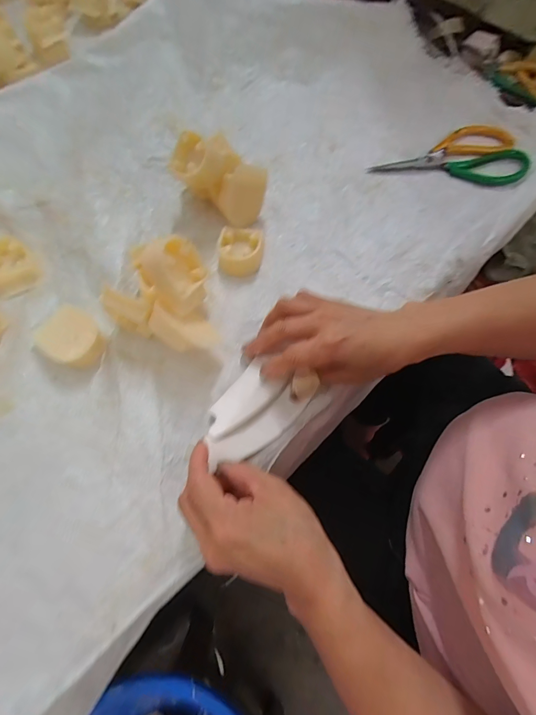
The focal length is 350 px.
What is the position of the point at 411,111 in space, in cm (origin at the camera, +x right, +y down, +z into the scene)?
(19.8, -34.0, 48.4)

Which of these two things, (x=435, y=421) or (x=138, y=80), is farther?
(x=138, y=80)

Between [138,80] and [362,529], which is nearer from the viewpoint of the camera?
[362,529]

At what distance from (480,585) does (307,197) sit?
1.314ft

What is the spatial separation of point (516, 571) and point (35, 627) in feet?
1.033

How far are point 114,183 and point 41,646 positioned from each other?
0.437 meters

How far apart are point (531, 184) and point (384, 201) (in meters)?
0.186

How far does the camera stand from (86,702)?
9.87 inches

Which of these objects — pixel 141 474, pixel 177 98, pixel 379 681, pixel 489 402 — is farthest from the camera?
pixel 177 98

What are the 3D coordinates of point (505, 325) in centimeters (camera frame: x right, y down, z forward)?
(18.6, -2.5, 27.5)

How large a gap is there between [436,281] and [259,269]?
0.193 metres

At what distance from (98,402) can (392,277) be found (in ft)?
1.055

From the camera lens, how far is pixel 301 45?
1.653 feet

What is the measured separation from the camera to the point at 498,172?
0.433 metres

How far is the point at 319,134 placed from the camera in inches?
18.20

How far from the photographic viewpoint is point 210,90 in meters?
0.503

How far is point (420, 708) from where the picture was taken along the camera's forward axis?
20.1 cm

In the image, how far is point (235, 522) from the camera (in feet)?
0.723

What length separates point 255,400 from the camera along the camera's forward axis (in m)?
0.309

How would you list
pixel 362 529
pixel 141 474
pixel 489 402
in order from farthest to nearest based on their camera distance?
pixel 362 529, pixel 489 402, pixel 141 474

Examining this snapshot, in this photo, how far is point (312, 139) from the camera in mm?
461

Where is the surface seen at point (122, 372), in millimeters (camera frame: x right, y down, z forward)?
(-134, 14, 323)
